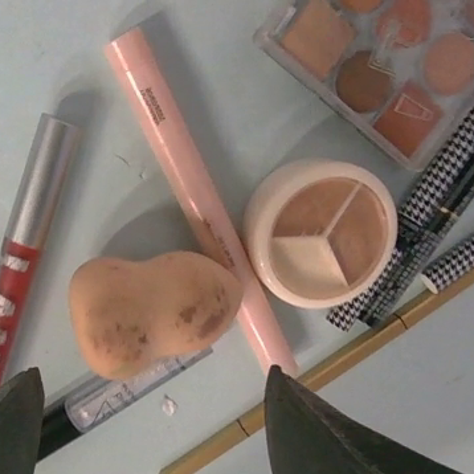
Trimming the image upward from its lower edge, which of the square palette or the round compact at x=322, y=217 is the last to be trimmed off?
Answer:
The square palette
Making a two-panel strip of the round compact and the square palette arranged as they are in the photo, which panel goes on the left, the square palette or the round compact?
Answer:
The round compact
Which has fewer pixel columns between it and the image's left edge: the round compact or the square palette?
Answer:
The round compact
